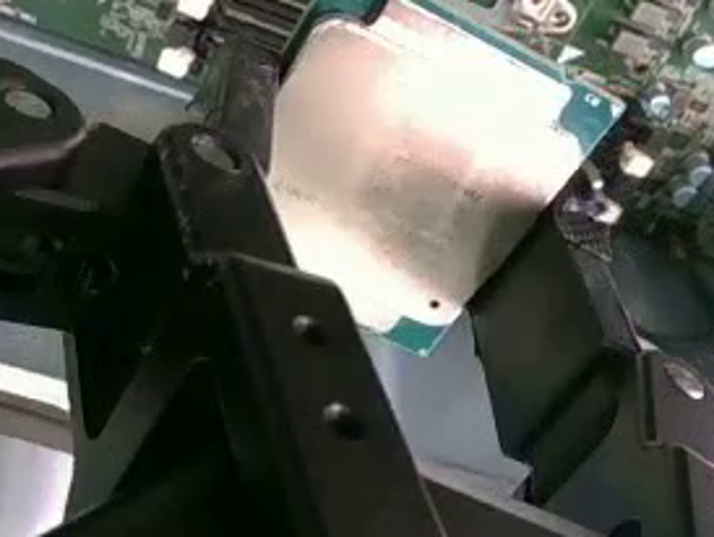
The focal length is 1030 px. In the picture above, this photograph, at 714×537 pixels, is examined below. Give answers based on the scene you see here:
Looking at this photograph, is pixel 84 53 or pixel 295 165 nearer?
pixel 295 165

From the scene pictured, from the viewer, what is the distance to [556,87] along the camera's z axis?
0.462 feet

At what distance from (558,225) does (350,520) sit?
8.5cm

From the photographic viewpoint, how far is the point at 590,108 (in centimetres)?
14.3

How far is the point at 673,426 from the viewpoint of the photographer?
114 mm

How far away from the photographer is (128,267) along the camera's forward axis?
0.11m

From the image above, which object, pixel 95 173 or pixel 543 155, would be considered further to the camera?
pixel 543 155

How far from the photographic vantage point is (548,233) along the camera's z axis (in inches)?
5.83

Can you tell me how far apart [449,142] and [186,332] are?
0.06 metres

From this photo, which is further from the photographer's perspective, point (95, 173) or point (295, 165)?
point (295, 165)

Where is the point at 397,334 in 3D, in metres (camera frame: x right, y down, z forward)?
(0.006, 0.010, 0.163)

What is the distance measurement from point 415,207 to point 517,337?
0.076 feet

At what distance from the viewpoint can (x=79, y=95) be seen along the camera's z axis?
0.31 metres

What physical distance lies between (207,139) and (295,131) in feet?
0.08

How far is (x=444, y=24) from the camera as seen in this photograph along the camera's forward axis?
0.14m

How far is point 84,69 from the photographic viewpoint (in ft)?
1.03

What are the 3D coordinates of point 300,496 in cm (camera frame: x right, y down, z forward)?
(-0.4, 1.6, 7.1)

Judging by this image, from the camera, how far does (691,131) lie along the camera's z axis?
34.0cm

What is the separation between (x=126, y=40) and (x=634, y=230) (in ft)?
0.61

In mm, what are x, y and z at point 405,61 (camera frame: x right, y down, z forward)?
(6, -27, 135)

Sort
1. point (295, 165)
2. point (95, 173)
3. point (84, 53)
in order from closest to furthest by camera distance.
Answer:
point (95, 173), point (295, 165), point (84, 53)

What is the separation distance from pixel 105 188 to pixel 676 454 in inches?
2.54

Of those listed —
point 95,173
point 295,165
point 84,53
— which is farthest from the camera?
point 84,53
